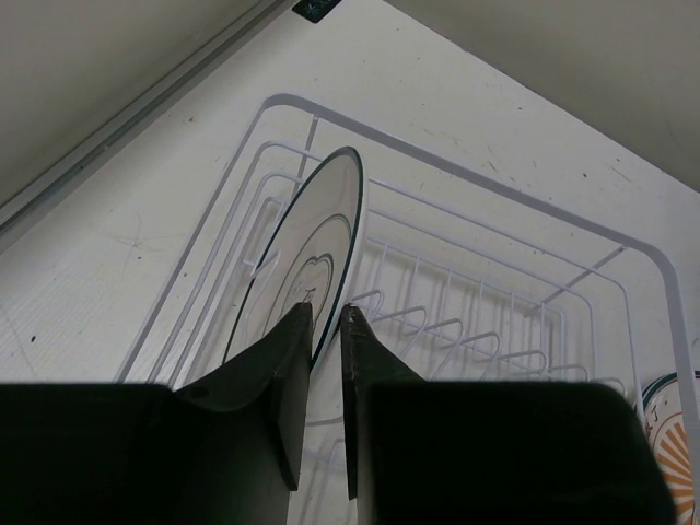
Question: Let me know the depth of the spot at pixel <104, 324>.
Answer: 0.291 meters.

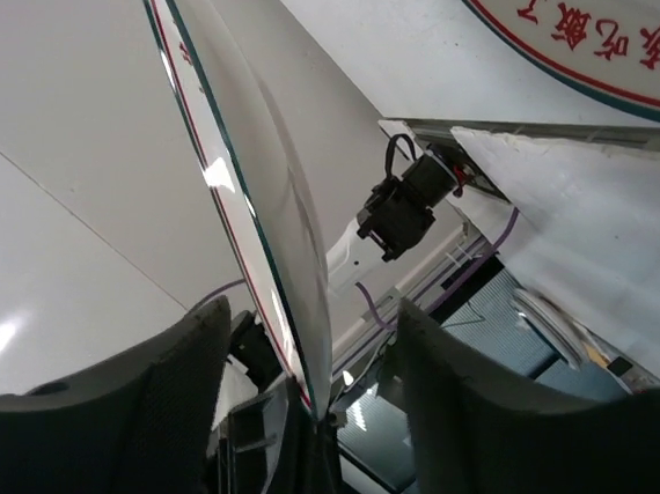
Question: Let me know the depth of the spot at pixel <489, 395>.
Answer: 0.069 meters.

